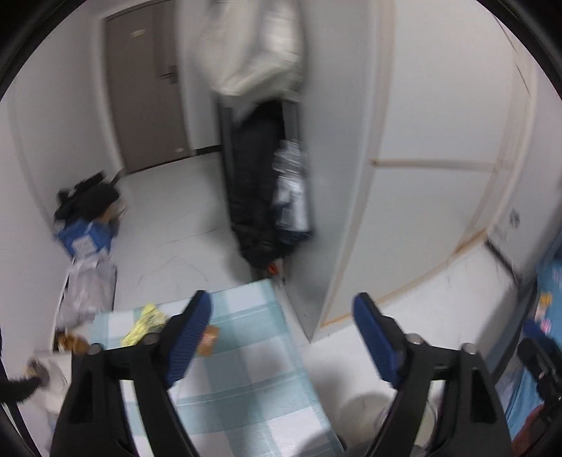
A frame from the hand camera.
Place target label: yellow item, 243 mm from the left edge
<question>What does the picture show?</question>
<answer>It shows a gripper's dark fingers above a striped surface in a white-walled room with a door, hanging bags and items along the left wall.</answer>
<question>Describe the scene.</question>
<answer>A wide-angle view looks down into a room with a pale floor, white walls and a closed brown door at the back. A light blue and white striped surface holds a crumpled yellow item and a small brown item, with dark gripper fingers in the foreground. Bags and dark items hang beside a tall white panel, and more bags and a blue box sit along the left wall.</answer>
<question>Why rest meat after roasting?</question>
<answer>Resting helps the meat keep more of its juices when it is cut.</answer>
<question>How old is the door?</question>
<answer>I can't tell the door's age from the photo.</answer>
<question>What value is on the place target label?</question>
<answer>The label gives 243 mm.</answer>
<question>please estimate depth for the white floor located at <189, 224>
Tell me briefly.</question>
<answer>Roughly 1.262 meters from the viewpoint.</answer>
